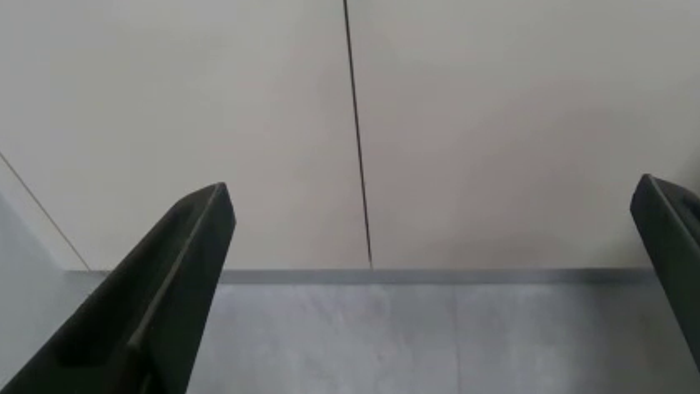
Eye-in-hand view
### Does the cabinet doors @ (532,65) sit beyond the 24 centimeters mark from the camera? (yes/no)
Yes.

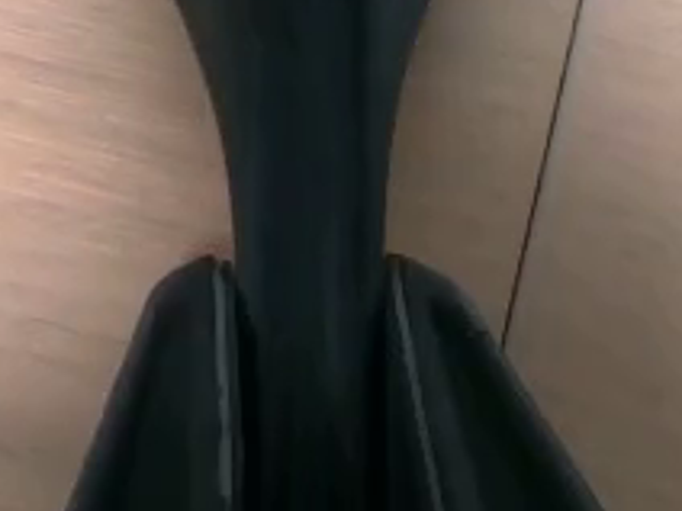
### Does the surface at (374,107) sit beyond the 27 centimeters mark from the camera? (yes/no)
No.

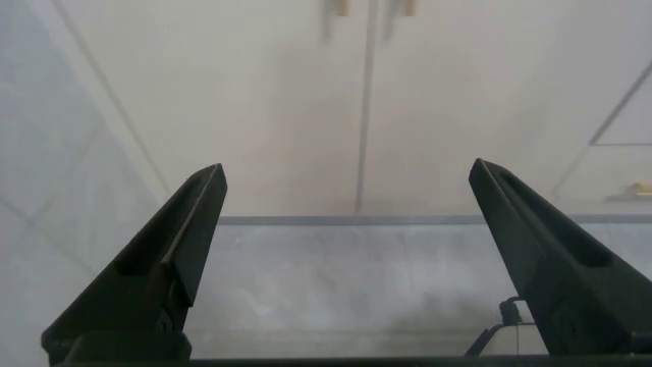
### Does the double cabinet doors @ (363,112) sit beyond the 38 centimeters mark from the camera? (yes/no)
Yes.

